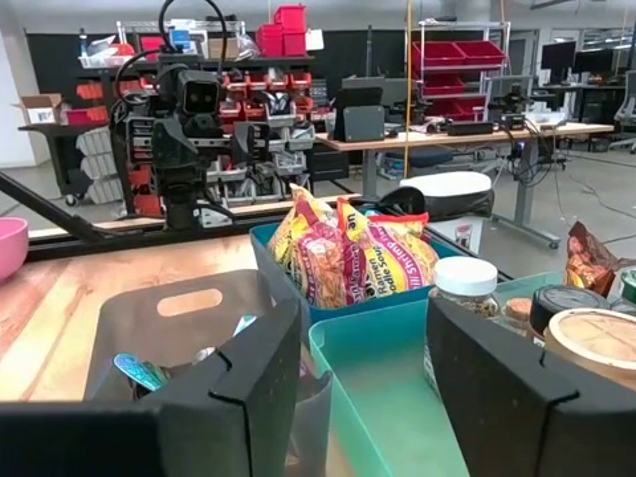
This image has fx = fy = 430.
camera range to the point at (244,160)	0.54 m.
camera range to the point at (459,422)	0.09 m.
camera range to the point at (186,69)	0.58 m.
